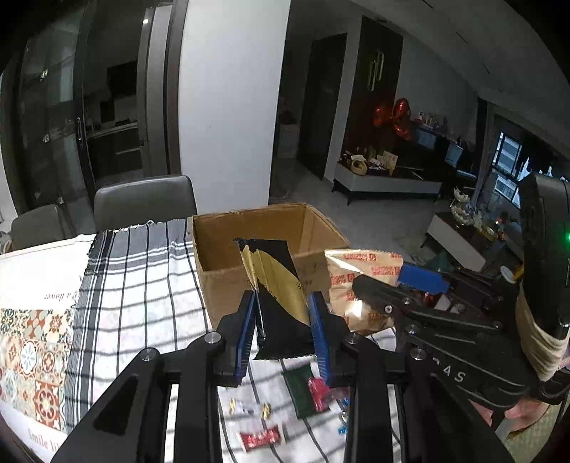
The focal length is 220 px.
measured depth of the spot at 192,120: 105.6 cm.
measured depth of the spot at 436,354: 6.9 cm.
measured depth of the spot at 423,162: 274.0 cm.
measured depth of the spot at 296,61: 259.2 cm.
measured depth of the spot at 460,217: 146.5 cm.
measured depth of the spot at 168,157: 118.3 cm.
